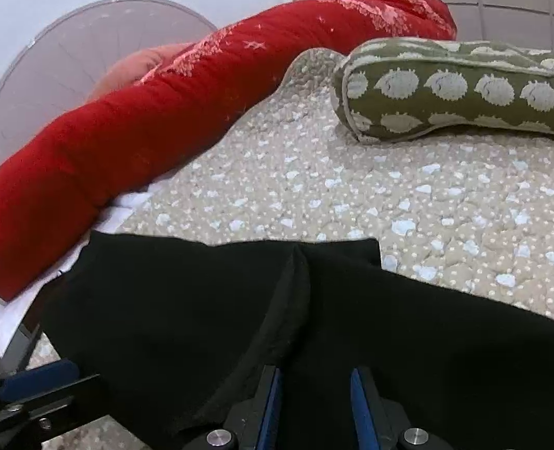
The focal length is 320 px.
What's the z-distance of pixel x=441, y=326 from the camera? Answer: That's 11.0 centimeters.
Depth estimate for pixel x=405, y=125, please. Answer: The camera is 31.7 centimeters from pixel x=405, y=125.
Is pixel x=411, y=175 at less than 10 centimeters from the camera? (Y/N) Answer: N
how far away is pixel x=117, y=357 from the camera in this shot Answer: Maybe 16.7 centimeters.
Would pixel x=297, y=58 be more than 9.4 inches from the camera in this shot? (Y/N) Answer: Y
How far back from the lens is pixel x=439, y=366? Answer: Estimated at 10.3 centimeters.
